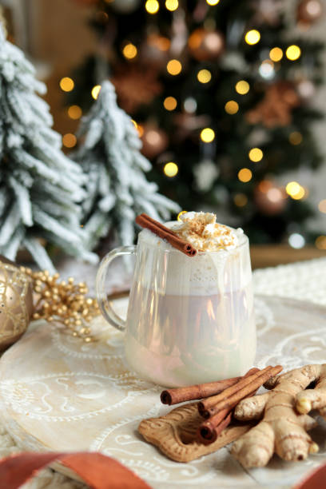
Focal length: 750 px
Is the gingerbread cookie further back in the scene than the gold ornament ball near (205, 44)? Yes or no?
no
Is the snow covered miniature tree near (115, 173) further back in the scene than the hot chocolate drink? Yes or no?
yes
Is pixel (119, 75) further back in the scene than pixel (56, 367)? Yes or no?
yes
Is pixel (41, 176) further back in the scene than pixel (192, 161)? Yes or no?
no
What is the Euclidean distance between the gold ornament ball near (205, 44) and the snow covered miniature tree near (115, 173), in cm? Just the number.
60.5
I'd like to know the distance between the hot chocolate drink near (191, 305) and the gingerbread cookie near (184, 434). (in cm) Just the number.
9.7
